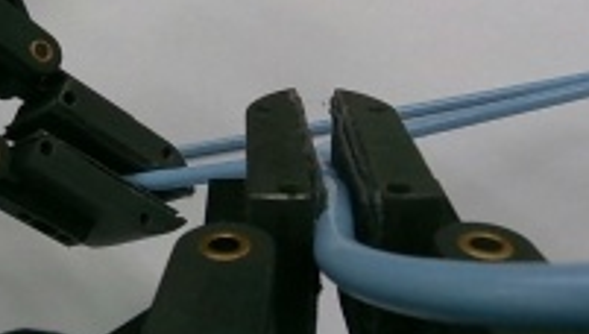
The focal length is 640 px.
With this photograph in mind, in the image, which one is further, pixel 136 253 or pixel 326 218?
pixel 136 253

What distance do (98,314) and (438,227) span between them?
5.50 inches

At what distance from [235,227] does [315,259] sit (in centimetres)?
1.0

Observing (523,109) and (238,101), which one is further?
(238,101)

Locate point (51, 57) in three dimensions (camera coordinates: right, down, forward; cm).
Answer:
(-5.1, -2.3, 12.9)

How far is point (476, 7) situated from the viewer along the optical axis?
0.890ft

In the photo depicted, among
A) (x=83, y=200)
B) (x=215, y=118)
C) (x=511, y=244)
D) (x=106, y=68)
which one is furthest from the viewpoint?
(x=106, y=68)

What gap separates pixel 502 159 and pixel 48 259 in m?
0.152

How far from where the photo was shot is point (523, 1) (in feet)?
0.891

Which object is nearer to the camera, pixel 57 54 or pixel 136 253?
pixel 57 54

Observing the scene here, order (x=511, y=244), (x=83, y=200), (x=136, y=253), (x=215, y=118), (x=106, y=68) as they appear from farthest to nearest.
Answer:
(x=106, y=68), (x=215, y=118), (x=136, y=253), (x=83, y=200), (x=511, y=244)

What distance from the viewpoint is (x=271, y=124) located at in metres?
0.097

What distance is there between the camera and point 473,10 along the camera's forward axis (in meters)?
0.271

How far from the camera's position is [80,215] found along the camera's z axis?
134 millimetres

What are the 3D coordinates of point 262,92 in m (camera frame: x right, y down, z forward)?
(-0.013, -0.030, 0.248)

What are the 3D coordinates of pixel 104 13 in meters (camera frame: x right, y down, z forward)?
(-0.091, -0.073, 0.293)

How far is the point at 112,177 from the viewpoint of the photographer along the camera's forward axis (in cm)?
13.5

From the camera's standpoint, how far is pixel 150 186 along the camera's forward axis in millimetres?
142

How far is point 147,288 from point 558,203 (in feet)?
0.423

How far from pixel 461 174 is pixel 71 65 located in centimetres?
16.7

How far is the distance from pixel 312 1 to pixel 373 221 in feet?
0.723

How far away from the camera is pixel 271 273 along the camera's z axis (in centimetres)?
6.7

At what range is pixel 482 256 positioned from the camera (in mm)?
71
